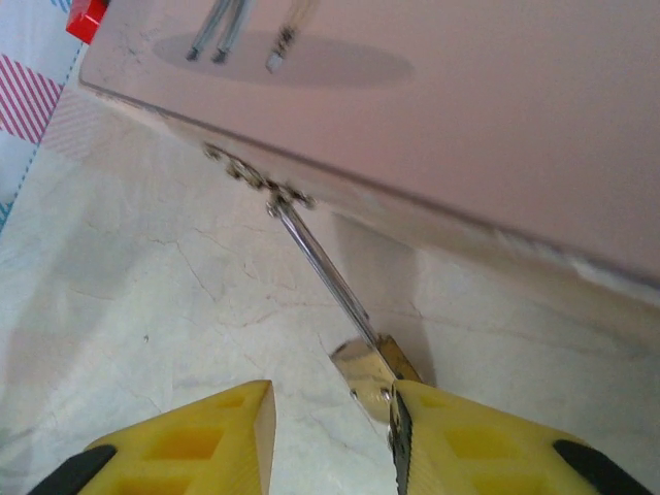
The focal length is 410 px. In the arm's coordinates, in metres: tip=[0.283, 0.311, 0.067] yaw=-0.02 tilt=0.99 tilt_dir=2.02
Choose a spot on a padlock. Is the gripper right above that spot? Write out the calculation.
Padlock: pixel (373, 369)
Where the gripper would land: (425, 404)
Error right in the picture ≈ -0.008 m
Error up in the picture ≈ 0.010 m
Picture right, in the arm's axes = (cos(yaw), sin(yaw)) = (cos(-0.02), sin(-0.02)) = (1.000, -0.020)
Picture up, in the arm's axes = (-sin(yaw), cos(yaw)) = (0.020, 1.000)
Move = error right × picture right + error up × picture up = -0.008 × (1.000, -0.020) + 0.010 × (0.020, 1.000) = (-0.008, 0.010) m
New position = tip + move = (0.283, 0.311) + (-0.008, 0.010) = (0.275, 0.321) m
Distance to move = √((-0.008)² + 0.010²) = 0.013 m
Lined up (within 0.02 m)? 0.013 < 0.02, so yes
